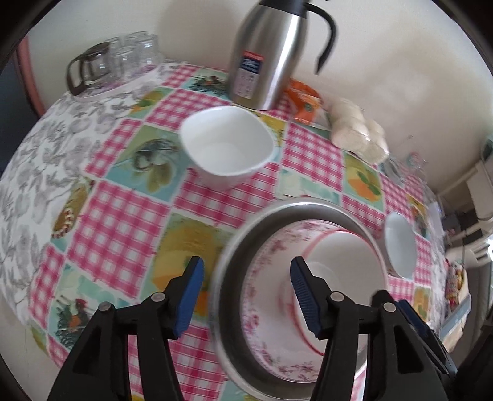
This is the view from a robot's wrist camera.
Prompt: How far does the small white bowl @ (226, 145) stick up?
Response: 2.4 inches

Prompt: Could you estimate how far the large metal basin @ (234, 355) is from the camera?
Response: 5.0 inches

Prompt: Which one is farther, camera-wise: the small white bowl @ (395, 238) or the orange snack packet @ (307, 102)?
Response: The orange snack packet

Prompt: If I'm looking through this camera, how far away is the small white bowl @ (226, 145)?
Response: 11.0 inches

